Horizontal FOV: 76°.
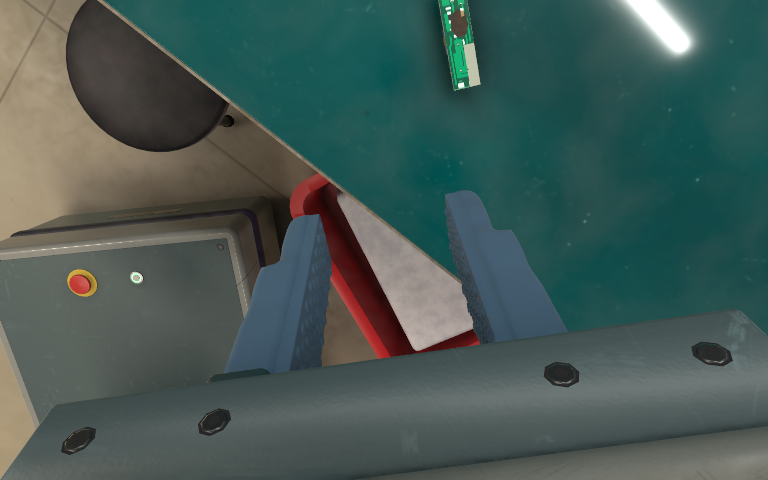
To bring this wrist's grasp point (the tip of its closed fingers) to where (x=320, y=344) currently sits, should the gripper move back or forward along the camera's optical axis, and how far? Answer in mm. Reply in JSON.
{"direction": "back", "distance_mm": 37}

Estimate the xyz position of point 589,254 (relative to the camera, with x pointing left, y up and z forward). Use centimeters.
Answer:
(-10.6, -0.7, 25.1)

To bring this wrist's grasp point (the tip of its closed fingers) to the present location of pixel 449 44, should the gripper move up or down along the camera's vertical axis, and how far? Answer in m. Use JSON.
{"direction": "up", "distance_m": 0.080}

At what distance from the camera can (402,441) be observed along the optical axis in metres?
0.063

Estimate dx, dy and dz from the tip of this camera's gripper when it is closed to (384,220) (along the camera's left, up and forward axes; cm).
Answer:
(0.1, 0.6, 8.3)

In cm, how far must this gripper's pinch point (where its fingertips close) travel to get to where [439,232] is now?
8.9

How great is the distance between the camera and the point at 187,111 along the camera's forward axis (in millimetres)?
668

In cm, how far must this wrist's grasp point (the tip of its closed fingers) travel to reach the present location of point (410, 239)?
8.7

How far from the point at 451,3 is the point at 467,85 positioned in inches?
1.33

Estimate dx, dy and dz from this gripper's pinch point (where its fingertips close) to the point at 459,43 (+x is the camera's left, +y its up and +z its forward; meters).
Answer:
(-0.031, 0.080, 0.045)

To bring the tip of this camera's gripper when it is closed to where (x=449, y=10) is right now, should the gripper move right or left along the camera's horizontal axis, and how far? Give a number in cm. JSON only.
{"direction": "right", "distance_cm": 2.7}

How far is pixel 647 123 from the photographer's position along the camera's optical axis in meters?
0.231

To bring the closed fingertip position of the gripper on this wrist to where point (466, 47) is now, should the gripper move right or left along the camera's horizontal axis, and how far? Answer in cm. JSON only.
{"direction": "right", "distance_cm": 3.4}

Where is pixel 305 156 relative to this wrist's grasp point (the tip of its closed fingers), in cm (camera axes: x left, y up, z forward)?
(3.9, 3.7, 7.4)

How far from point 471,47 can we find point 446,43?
11 millimetres

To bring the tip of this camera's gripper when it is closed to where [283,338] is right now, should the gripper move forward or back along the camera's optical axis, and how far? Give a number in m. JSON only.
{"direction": "back", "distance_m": 0.057}

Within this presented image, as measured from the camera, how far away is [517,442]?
0.199 ft

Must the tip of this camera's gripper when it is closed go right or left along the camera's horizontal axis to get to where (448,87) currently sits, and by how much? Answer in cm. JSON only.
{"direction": "right", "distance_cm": 2.9}

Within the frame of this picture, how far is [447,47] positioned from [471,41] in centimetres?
1.0

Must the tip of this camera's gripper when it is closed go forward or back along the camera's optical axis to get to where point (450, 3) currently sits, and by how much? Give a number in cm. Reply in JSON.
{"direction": "forward", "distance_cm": 4.0}
